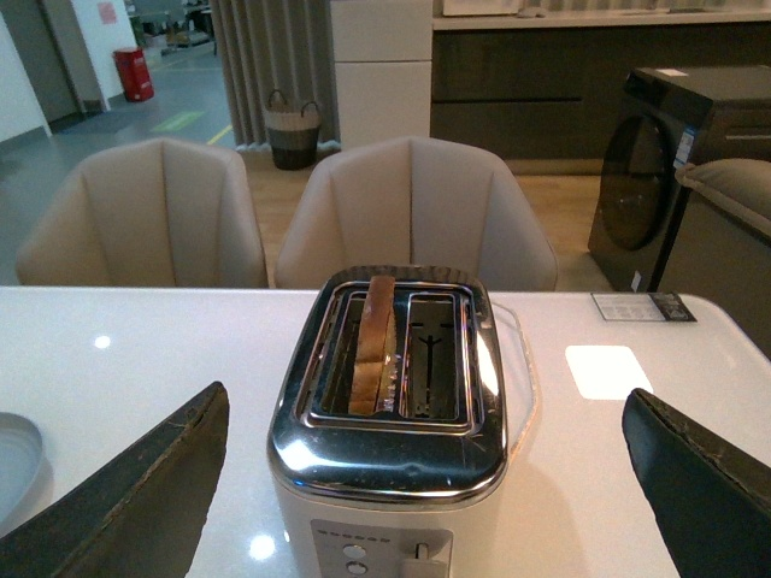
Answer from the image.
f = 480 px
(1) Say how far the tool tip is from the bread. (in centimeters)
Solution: 24 centimetres
